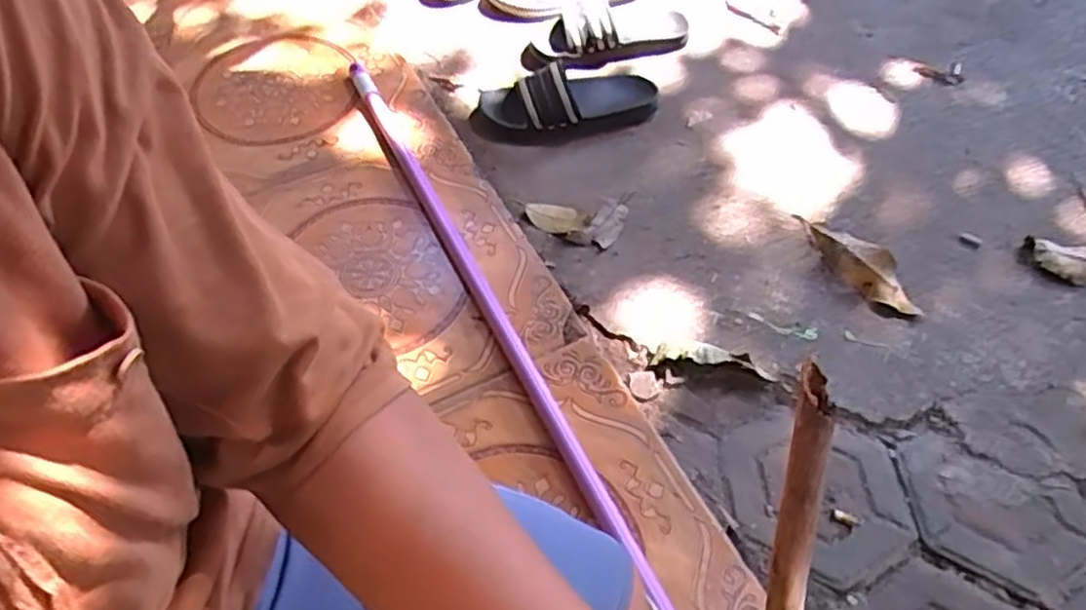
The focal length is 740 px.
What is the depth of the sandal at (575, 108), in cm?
110.8
